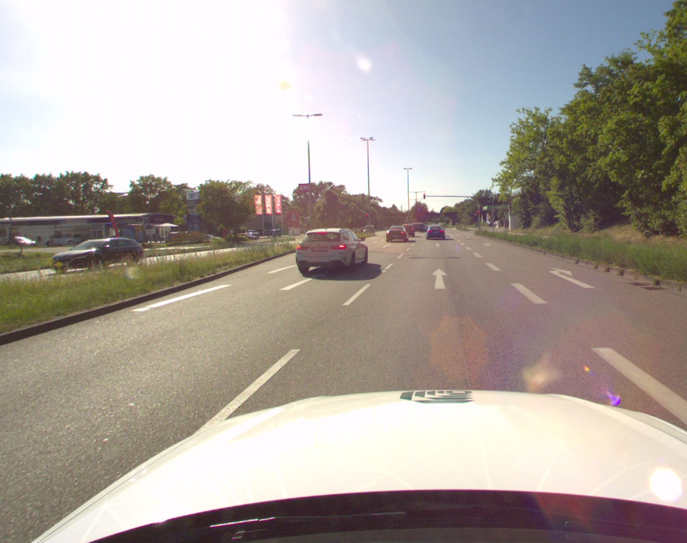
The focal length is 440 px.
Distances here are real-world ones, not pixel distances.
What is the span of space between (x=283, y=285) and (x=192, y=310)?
3.23m

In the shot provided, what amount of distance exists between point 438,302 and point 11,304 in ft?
23.0

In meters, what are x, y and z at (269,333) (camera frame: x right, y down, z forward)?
(-0.97, 0.84, 6.70)

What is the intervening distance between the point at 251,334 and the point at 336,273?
793 cm

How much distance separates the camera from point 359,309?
317 inches

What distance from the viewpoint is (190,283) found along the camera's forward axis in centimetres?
1239

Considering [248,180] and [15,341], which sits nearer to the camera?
[15,341]

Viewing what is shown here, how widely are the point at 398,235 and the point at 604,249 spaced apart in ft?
85.2

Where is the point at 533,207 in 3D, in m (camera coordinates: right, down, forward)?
(20.88, -6.74, 44.80)

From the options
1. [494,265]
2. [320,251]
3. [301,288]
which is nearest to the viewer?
[301,288]

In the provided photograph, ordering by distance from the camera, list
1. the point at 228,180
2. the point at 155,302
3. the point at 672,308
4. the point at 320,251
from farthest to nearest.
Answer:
the point at 228,180, the point at 320,251, the point at 155,302, the point at 672,308

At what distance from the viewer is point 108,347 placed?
6443 mm

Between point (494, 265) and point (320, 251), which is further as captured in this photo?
point (494, 265)

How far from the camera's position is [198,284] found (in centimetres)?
1276

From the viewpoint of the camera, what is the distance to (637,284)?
9738mm

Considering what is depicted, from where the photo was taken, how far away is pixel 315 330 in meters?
6.65

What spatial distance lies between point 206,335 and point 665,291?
8.92 m

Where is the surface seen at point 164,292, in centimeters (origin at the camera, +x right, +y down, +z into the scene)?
(-386, 41, 1095)

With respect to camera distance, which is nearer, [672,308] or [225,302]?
[672,308]

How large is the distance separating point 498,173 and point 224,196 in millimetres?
36012

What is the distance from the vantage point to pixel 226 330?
692 cm

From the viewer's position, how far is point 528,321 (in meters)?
6.54

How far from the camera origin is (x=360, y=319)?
7235mm
